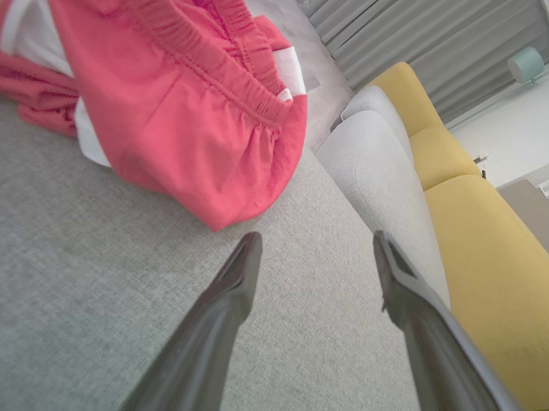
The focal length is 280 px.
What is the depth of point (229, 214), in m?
0.151
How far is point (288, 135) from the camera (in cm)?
22.2
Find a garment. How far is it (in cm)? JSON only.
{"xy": [178, 109], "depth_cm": 12.2}
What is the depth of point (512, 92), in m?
3.001
